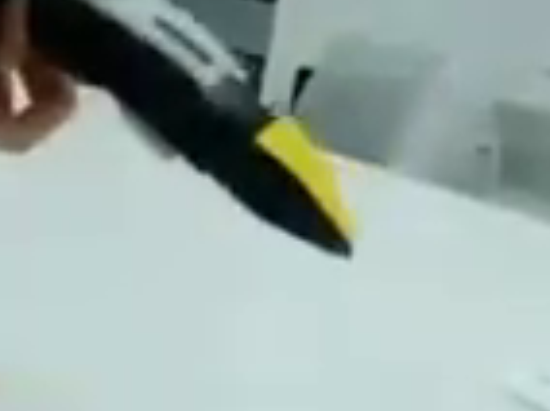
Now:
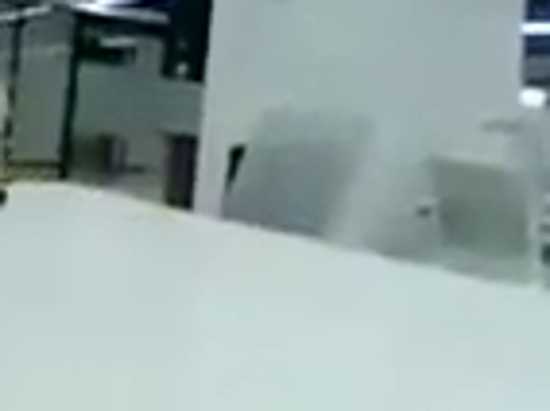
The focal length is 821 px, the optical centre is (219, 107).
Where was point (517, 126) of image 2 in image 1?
out of view
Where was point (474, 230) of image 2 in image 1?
[532, 175]
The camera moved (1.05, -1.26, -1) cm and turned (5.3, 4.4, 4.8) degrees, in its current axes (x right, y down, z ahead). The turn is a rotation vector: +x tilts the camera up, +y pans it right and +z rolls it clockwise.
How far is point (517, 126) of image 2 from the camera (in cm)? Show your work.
In image 1: out of view, so can't triangulate
Depth by eye ≈ 273.7 cm
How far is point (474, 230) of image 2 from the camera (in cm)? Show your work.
In image 1: (532, 175)
Lens distortion: too large to triangulate
Depth by eye ≈ 264.0 cm
